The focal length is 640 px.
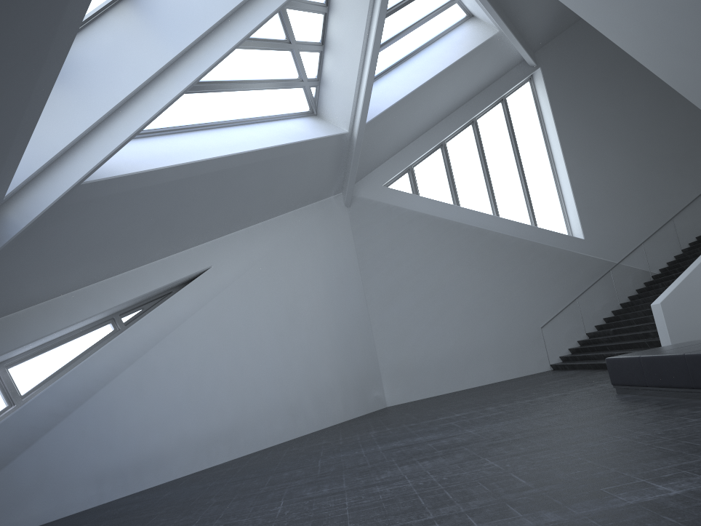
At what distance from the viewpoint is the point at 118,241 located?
10405mm

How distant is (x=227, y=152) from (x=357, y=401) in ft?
23.4

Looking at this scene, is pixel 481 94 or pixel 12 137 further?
pixel 481 94

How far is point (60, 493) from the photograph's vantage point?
8.66 m

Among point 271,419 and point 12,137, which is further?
point 271,419

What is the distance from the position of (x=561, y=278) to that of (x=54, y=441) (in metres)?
15.2

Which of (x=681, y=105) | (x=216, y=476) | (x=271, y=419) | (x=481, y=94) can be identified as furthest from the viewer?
(x=681, y=105)

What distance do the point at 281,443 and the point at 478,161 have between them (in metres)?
11.5

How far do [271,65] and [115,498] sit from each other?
8.95 m

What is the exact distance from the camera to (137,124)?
29.2ft

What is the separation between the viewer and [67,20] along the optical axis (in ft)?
14.3

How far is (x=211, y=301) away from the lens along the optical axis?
1223 centimetres

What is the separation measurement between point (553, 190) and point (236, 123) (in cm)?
1174

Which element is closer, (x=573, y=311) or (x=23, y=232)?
(x=23, y=232)

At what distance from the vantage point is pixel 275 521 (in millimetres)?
5704

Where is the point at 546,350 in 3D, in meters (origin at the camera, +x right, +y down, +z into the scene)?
(5.79, 2.58, 18.99)

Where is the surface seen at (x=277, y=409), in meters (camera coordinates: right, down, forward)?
(-1.49, 2.99, 13.11)

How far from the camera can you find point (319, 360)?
14.9m

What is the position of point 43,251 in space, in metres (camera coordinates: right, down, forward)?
(-4.30, -0.16, 9.05)

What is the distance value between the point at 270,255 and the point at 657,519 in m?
11.2

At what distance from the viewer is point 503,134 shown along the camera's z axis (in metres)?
20.9

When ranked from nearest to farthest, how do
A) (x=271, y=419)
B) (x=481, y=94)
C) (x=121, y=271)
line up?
(x=121, y=271) → (x=271, y=419) → (x=481, y=94)

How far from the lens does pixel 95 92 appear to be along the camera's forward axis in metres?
8.52
